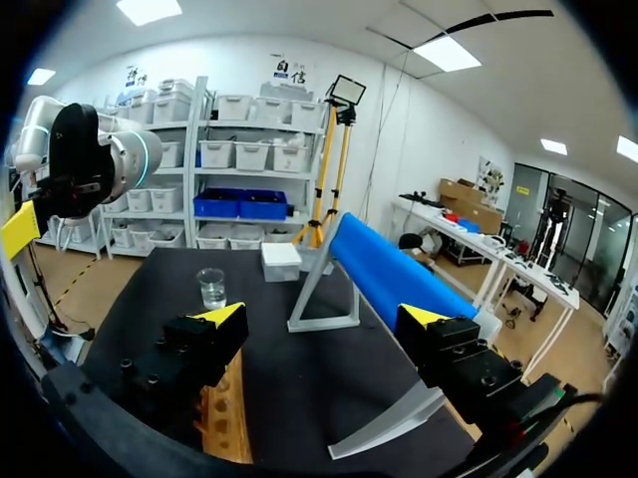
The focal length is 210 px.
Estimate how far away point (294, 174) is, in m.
1.752
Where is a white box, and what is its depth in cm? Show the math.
Pixel: (282, 262)
Edges: (262, 262), (301, 262)
Size in pixels = 301 - 262 = 39 px
True size ~ 10.9 cm
Depth = focal length * true size / size in pixels = 210 * 10.9 / 39 = 58.7 cm
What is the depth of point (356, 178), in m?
2.543
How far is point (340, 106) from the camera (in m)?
1.535
